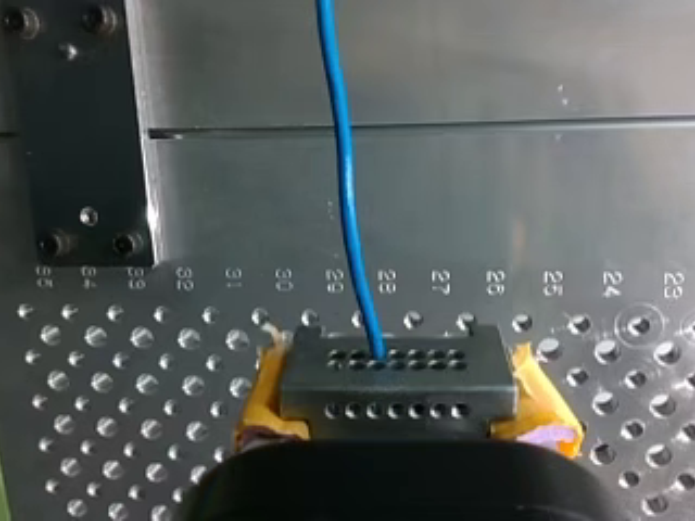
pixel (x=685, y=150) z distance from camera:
8.3 inches.
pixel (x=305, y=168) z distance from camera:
9.4 inches.
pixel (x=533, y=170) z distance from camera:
8.8 inches.
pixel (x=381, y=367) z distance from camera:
4.6 inches.
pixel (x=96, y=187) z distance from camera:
10.0 inches.
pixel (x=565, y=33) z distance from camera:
8.3 inches.
